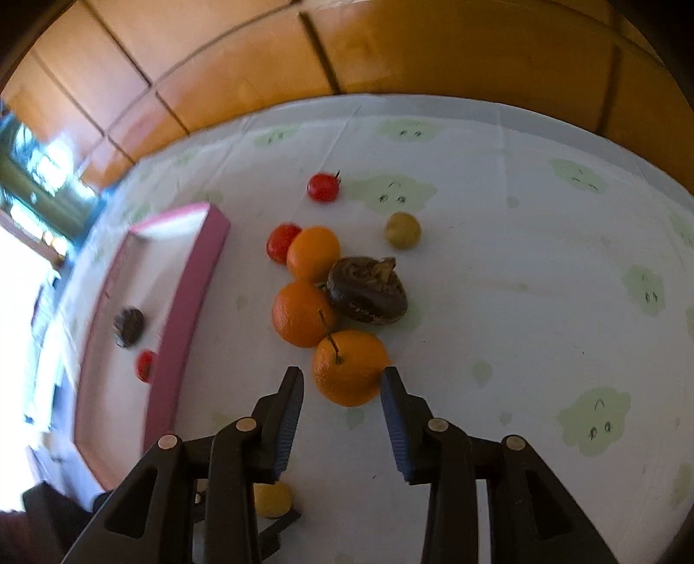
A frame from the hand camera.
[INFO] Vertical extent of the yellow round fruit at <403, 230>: 2 cm
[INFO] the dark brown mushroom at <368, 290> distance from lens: 13 cm
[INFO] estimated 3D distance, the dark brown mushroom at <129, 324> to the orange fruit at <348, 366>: 22 cm
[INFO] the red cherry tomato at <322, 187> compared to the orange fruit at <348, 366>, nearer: The orange fruit
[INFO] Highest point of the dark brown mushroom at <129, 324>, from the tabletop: 3 cm
